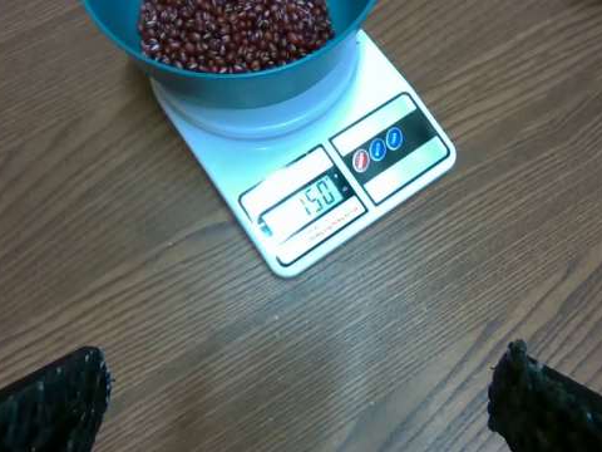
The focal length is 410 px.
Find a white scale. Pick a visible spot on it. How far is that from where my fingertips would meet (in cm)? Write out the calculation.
Where the fingertips would meet: pixel (303, 371), depth ≈ 9.5 cm
White scale: pixel (319, 158), depth ≈ 27.2 cm
Forward = object depth − fingertip depth = 27.2 − 9.5 = 17.7 cm
Right of the fingertips ≈ 0.9 cm
Down from the fingertips ≈ -7.9 cm
Total distance = √(forward² + right² + down²) = √(17.7² + 0.9² + (-7.9)²) = 19.4 cm
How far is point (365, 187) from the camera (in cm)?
27.2
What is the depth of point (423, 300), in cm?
27.1
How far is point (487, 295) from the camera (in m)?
0.273
